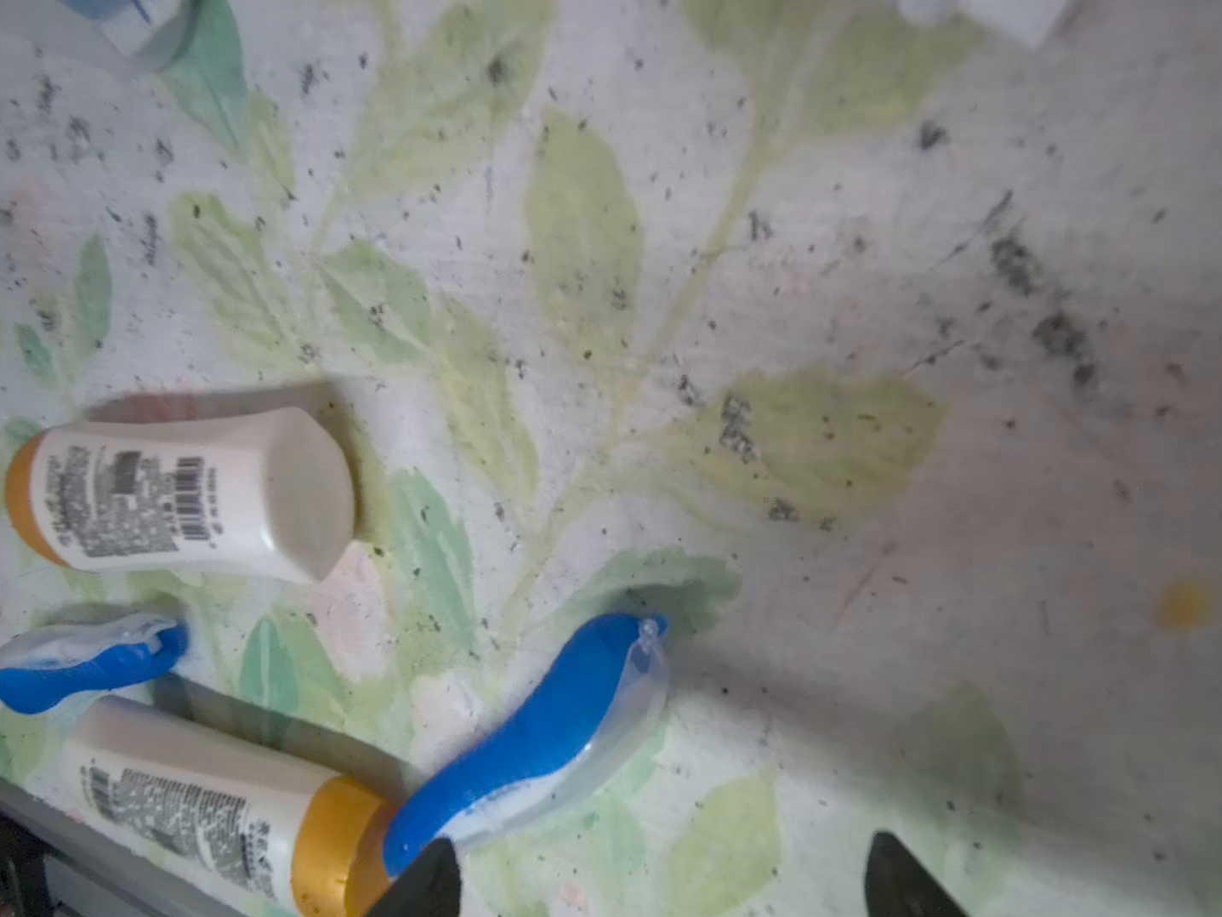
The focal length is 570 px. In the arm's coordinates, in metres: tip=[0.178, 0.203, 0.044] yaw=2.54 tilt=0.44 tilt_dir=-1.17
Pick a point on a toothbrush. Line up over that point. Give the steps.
Toothbrush: pixel (586, 717)
Spot straight below the gripper: (721, 742)
Error right in the picture ~ -0.025 m
Error up in the picture ~ 0.010 m
Picture right, in the arm's axes = (cos(yaw), sin(yaw)) = (cos(2.54), sin(2.54)) = (-0.824, 0.566)
Picture up, in the arm's axes = (-sin(yaw), cos(yaw)) = (-0.566, -0.824)
Move = error right * picture right + error up * picture up = -0.025 * (-0.824, 0.566) + 0.010 * (-0.566, -0.824) = (0.015, -0.022) m
Goal = tip + move = (0.178, 0.203) + (0.015, -0.022) = (0.193, 0.181) m
Length of the move = sqrt(0.015**2 + (-0.022)**2) = 0.027 m
Lined up before moving (within 0.02 m)? 0.027 >= 0.02, so no
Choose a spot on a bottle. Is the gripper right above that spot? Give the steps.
Bottle: pixel (224, 494)
Spot straight below the gripper: (721, 742)
Error right in the picture ~ -0.110 m
Error up in the picture ~ 0.048 m
Picture right, in the arm's axes = (cos(yaw), sin(yaw)) = (cos(2.54), sin(2.54)) = (-0.824, 0.566)
Picture up, in the arm's axes = (-sin(yaw), cos(yaw)) = (-0.566, -0.824)
Move = error right * picture right + error up * picture up = -0.110 * (-0.824, 0.566) + 0.048 * (-0.566, -0.824) = (0.063, -0.102) m
Goal = tip + move = (0.178, 0.203) + (0.063, -0.102) = (0.241, 0.101) m
Length of the move = sqrt(0.063**2 + (-0.102)**2) = 0.120 m
Lined up (within 0.02 m)? 0.120 >= 0.02, so no
